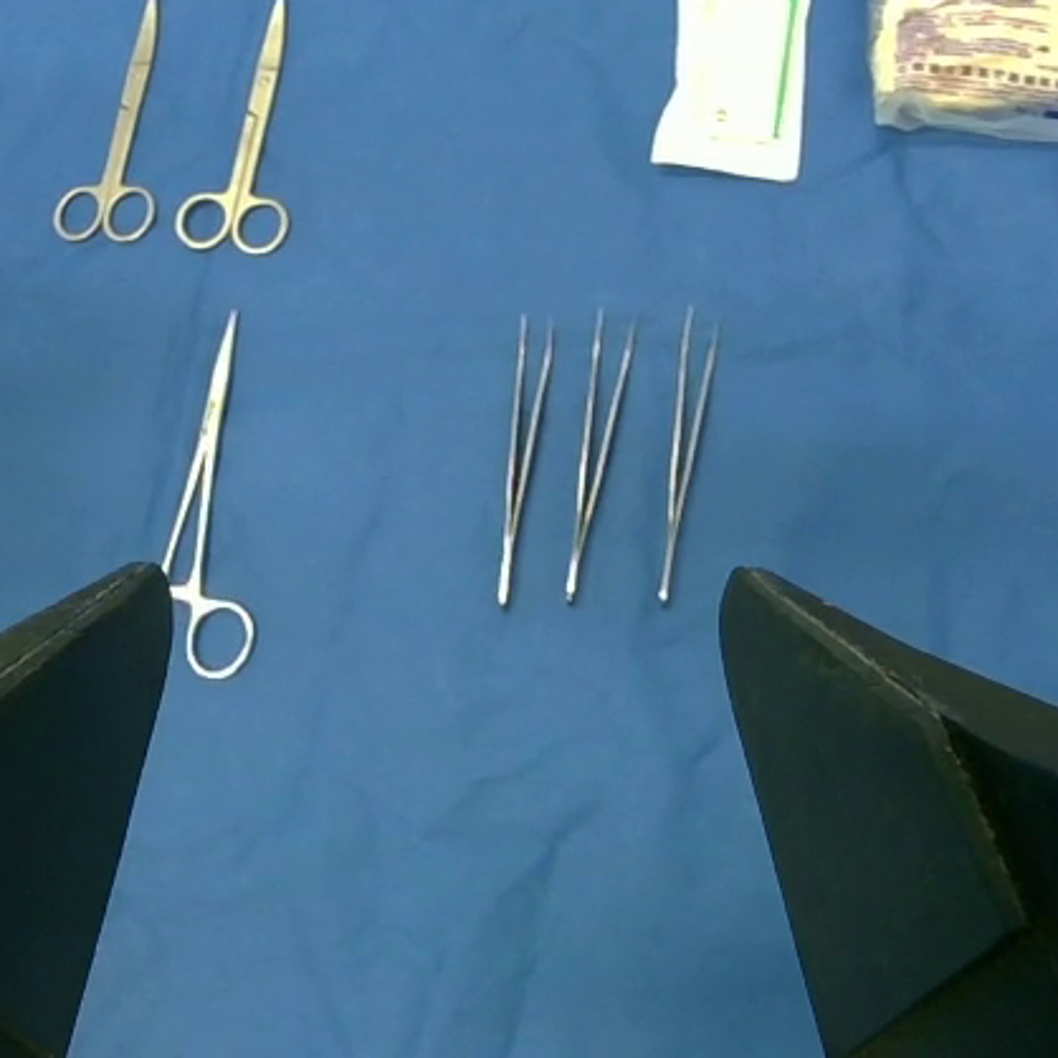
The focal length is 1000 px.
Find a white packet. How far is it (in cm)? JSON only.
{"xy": [735, 115], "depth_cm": 42.4}
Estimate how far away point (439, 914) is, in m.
0.36
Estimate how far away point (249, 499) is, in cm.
42.0
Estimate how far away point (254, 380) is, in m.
0.43
